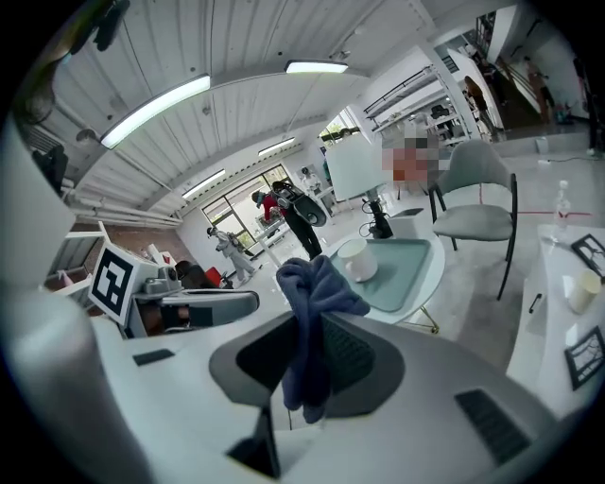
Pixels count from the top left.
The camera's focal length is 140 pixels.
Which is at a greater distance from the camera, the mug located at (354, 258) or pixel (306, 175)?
pixel (306, 175)
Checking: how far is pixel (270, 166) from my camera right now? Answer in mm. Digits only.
4616
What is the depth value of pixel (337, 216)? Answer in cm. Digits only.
366.4
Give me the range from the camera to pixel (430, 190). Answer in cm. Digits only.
66.8
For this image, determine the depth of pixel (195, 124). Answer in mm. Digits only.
1528
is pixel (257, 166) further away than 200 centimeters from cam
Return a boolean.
true
